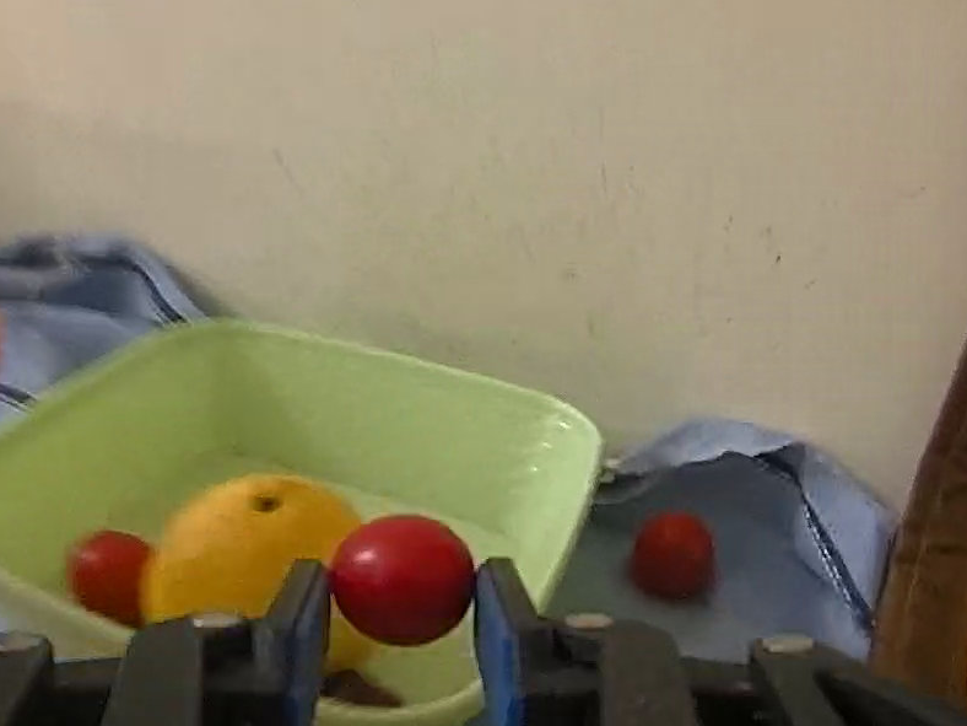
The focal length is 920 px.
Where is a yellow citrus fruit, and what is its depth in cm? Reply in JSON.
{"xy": [237, 536], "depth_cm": 22.3}
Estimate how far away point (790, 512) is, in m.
0.309
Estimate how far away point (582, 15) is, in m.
0.283
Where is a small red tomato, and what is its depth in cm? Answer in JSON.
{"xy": [403, 579], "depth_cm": 14.2}
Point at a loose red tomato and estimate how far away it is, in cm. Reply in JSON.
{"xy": [673, 554], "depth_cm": 29.5}
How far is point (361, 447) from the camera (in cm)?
34.3
